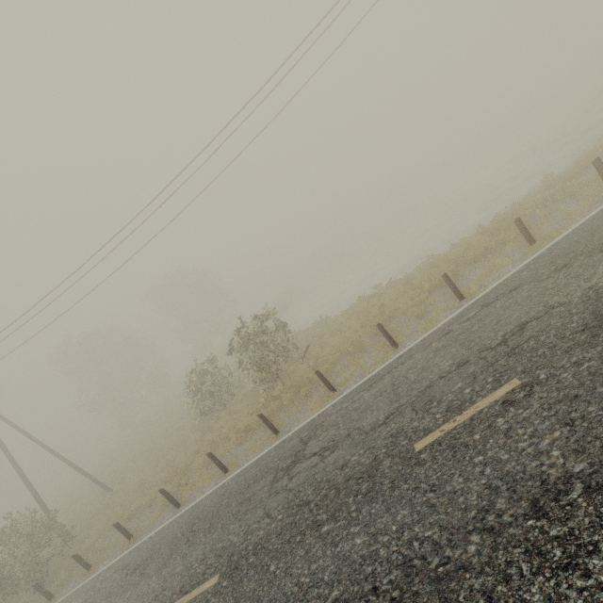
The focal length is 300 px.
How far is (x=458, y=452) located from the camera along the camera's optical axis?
5.04m

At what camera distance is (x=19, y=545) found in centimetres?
1504

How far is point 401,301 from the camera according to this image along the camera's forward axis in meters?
12.1

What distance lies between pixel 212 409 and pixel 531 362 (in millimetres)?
17124

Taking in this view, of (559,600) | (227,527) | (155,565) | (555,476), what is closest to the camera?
(559,600)

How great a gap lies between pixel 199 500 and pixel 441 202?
26.7 m

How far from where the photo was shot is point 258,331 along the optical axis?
15.2m

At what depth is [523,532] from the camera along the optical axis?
3645mm

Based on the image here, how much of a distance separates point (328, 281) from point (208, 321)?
79.0 feet

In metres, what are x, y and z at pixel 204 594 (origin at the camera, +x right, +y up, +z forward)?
(-2.06, -6.24, 6.43)

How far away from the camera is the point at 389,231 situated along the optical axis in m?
32.0

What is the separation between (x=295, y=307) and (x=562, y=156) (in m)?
24.0

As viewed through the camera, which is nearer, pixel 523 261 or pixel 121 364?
pixel 523 261

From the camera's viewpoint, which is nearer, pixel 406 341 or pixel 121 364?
pixel 406 341

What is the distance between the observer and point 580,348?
16.5 ft

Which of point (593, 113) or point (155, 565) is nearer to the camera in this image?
point (155, 565)

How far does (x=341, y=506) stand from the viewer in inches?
229

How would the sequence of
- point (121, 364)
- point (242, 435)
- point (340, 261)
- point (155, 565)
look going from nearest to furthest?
point (155, 565) → point (242, 435) → point (340, 261) → point (121, 364)

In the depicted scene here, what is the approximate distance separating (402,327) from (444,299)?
5.53ft

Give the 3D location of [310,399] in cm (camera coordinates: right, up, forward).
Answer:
(33, -357, 1104)
